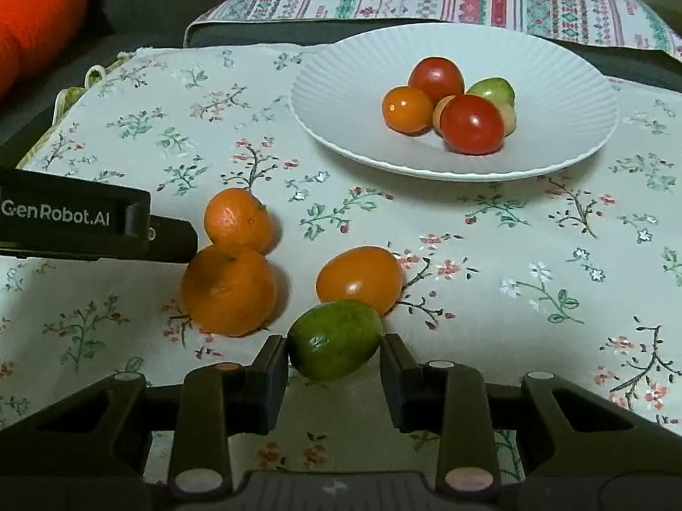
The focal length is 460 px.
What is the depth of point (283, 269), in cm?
22.8
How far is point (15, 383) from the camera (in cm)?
18.9
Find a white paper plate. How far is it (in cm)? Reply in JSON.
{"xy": [564, 101], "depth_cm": 26.9}
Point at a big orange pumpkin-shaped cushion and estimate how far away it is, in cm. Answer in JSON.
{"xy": [44, 12], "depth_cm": 39.2}
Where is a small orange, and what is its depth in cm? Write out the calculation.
Location: (229, 293)
Edge pixels: (181, 284), (276, 297)
Size in the image = √((276 - 181)² + (297 - 284)²) = 96 px
Real size ≈ 4.2 cm
Depth = focal length · real size / size in the image = 460 · 4.2 / 96 = 20.1 cm
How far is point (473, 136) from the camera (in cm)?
24.3
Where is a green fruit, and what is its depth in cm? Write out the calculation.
Location: (335, 337)
Edge pixels: (327, 303), (342, 376)
Size in the image = √((342 - 327)² + (376 - 303)²) = 75 px
Real size ≈ 2.4 cm
Depth = focal length · real size / size in the image = 460 · 2.4 / 75 = 14.7 cm
